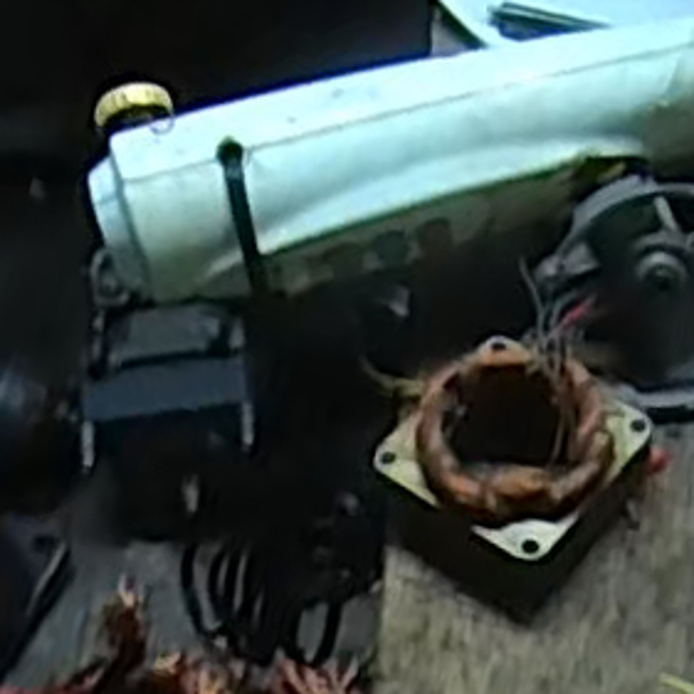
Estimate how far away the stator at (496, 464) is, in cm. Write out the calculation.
Edge pixels: (581, 363), (431, 565)
Real size ≈ 9.0 cm
Size in the image = √((581 - 431)² + (565 - 363)²) = 252 px
Focal length ≈ 1620 px
Depth = focal length · real size / size in the image = 1620 · 9.0 / 252 = 57.9 cm
